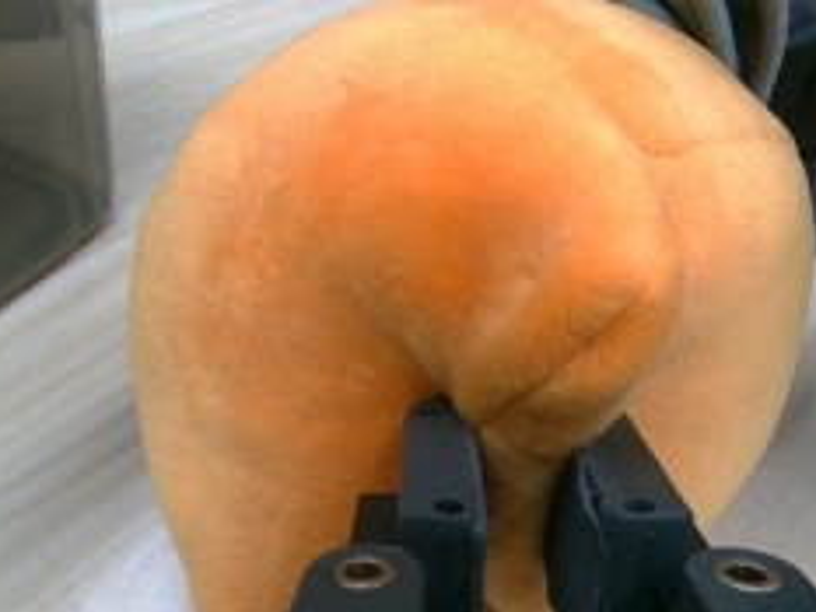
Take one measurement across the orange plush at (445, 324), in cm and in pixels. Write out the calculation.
Actual span ≈ 9.7 cm
Edges: (135, 351), (805, 293)
Apparent span = √((805 - 135)² + (351 - 293)²) = 673 px
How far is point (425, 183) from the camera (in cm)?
8.8
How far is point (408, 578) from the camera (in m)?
0.07
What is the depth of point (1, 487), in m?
0.18
